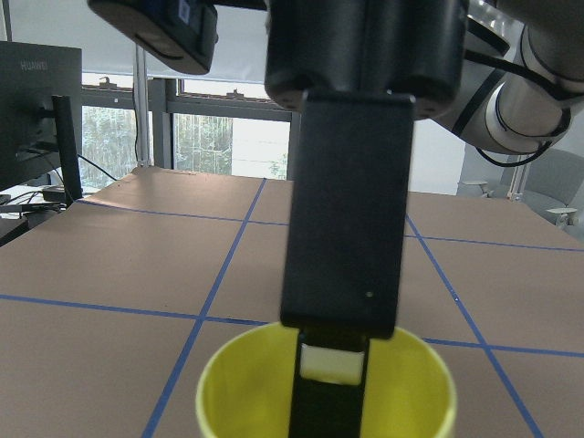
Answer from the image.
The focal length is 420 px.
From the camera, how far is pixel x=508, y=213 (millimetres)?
1195

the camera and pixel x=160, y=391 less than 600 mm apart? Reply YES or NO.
YES

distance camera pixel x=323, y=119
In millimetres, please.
114

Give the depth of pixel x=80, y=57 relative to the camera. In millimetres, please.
1174

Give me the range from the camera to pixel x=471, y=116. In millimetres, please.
406

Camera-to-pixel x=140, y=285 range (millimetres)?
670

